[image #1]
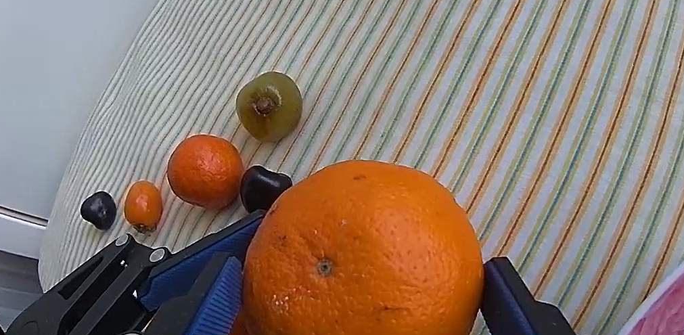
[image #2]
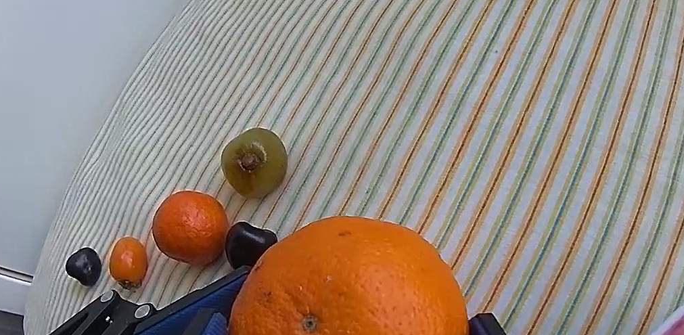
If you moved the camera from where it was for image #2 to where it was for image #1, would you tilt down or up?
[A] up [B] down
B
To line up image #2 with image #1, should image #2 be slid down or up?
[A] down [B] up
B
